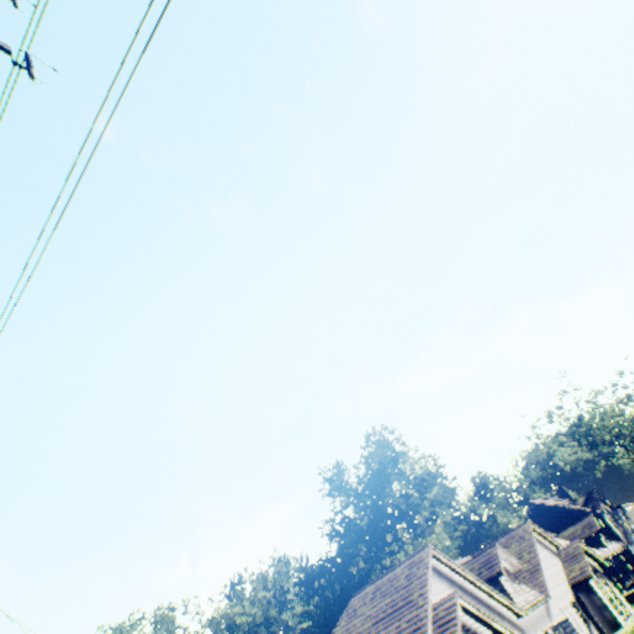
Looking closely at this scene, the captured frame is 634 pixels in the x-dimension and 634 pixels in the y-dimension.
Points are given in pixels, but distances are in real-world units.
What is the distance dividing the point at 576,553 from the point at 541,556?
2.94m

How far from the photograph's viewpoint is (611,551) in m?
42.0

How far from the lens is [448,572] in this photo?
2297 centimetres

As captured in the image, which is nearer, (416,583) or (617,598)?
(416,583)

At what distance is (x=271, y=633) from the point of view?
73655 millimetres

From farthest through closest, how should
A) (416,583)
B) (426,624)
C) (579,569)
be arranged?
(579,569) → (416,583) → (426,624)

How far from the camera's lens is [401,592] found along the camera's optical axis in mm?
21338

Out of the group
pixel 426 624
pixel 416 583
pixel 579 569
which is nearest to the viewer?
pixel 426 624

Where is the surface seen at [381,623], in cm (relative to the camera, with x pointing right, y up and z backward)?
(292, -1430, -2072)

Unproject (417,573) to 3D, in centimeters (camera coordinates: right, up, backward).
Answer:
(472, -1229, -2152)

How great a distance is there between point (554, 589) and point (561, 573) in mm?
3116

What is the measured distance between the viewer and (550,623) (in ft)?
84.8

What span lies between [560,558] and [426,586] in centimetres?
1898

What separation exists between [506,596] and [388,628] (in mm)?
9669

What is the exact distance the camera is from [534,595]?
2722cm

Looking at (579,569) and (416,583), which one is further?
(579,569)

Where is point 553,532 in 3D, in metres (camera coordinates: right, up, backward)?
(24.95, -23.21, -49.36)

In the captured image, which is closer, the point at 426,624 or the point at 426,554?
the point at 426,624

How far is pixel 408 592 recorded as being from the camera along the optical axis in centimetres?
2089

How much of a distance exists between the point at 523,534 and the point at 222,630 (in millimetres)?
53572

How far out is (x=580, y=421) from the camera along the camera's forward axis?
61.6m

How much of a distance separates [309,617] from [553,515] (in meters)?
45.4

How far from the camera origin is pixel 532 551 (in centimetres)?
3084
